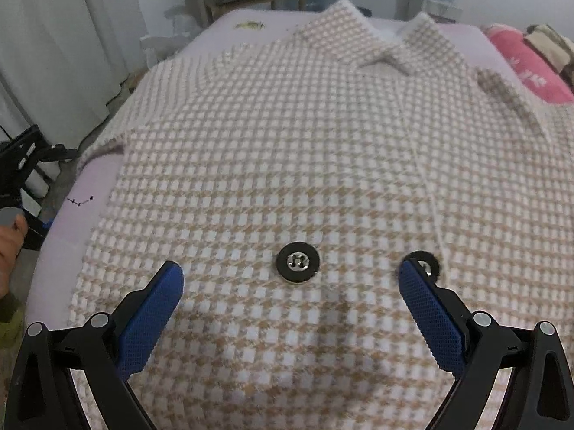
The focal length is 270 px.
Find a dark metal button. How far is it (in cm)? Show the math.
Pixel: (297, 263)
Edges: (284, 279), (311, 245)
Size in pixels = sqrt((311 - 284)^2 + (279 - 245)^2) = 43 px
Real size: about 2.7 cm
Distance from the camera = focal length * real size / size in pixels = 270 * 2.7 / 43 = 17.0 cm
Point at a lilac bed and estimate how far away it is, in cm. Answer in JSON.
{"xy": [216, 37], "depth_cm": 41.2}
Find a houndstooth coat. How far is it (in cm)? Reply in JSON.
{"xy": [329, 149], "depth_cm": 21.5}
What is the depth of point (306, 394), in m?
0.11
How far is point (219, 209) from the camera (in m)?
0.19
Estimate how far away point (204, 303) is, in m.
0.15
